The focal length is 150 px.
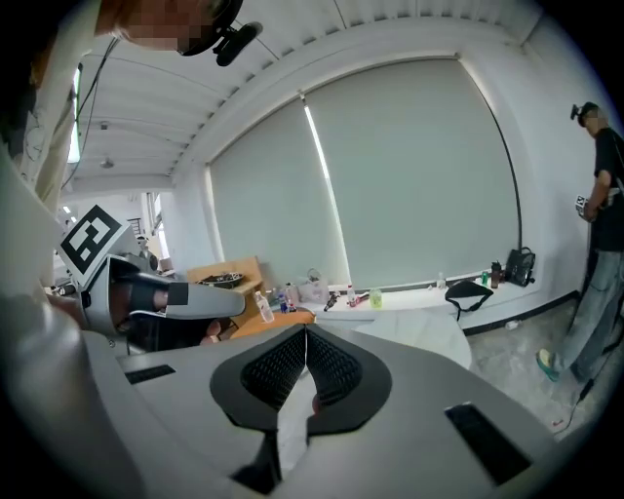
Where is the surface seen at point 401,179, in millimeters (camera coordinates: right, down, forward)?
(734, -568, 1030)

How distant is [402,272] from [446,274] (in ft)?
1.327

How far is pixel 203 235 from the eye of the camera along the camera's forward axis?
1858 millimetres

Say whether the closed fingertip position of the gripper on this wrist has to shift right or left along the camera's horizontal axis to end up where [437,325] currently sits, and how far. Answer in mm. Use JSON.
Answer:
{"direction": "right", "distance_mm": 748}

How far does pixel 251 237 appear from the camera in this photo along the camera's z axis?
1.746 m

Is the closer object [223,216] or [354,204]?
[354,204]

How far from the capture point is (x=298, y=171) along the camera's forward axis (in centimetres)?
135.9

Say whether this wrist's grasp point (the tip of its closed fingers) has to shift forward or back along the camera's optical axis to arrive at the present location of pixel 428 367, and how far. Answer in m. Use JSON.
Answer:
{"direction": "back", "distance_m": 0.061}

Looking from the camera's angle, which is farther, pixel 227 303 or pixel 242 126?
pixel 242 126

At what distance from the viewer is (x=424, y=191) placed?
975 millimetres

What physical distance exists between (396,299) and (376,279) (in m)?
0.259

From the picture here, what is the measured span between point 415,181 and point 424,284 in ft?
3.003

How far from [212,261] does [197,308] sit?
222.5cm

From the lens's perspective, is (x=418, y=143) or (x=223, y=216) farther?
(x=223, y=216)

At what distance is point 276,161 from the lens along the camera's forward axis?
1431 mm

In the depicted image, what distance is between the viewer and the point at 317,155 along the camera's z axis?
1258mm

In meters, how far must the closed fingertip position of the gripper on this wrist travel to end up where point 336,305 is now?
1.366

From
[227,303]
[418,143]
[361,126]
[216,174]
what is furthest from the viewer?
[216,174]

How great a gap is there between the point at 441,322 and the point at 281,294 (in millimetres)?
1183

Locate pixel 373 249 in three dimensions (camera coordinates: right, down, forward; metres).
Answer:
(0.547, 0.005, 1.229)

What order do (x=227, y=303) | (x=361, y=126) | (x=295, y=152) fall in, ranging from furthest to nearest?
(x=295, y=152)
(x=361, y=126)
(x=227, y=303)

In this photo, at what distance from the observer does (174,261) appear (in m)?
2.498

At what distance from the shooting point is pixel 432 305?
0.937 m

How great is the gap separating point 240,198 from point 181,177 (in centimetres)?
144.3

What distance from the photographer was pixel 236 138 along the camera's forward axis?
1569 mm

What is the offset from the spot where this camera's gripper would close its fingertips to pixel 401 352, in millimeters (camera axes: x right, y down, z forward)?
(55, 2, -45)

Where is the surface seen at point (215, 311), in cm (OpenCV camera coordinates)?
(-8.3, 5.5, 11.1)
